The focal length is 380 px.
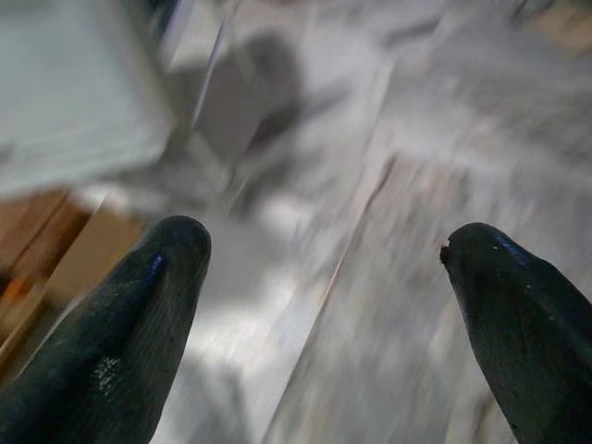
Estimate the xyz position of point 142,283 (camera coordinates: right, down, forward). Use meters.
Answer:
(-0.027, 0.011, 0.066)

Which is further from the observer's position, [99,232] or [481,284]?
[99,232]

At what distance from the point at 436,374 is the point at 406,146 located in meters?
0.56

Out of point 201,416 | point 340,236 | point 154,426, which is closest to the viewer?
point 154,426

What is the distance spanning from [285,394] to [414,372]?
10.36 inches

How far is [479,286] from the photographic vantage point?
8.2 cm

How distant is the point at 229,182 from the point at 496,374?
907mm

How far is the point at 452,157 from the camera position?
37.93 inches

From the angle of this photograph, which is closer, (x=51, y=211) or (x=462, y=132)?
(x=51, y=211)

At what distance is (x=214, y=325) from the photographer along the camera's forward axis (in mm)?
806

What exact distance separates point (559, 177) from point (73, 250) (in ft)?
3.79

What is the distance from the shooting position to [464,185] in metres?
0.93

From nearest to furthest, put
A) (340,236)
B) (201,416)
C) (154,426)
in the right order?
(154,426)
(201,416)
(340,236)

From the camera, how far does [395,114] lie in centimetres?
103.8

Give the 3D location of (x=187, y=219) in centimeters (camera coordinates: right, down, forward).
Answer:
(-3.1, 0.0, 10.7)

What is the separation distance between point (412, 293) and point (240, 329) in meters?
0.38

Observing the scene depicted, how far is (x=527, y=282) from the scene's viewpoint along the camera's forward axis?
69 millimetres

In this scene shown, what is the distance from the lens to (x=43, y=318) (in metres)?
0.83

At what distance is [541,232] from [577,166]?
0.751 ft

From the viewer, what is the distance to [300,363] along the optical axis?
2.514 feet

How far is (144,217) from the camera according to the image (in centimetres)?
91.8

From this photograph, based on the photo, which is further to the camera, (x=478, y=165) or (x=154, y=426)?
(x=478, y=165)

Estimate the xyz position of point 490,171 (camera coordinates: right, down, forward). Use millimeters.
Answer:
(490, -119, 938)
